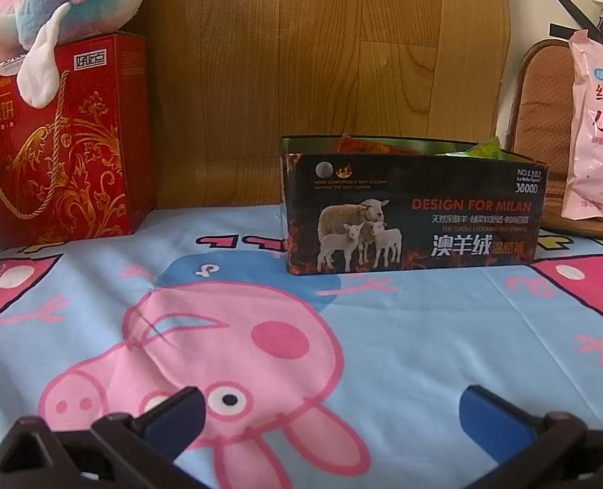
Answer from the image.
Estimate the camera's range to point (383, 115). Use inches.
18.1 in
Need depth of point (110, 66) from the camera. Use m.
0.316 m
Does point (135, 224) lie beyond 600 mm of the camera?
no
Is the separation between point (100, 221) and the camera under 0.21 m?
no
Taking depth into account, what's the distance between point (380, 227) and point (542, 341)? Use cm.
13.1 cm
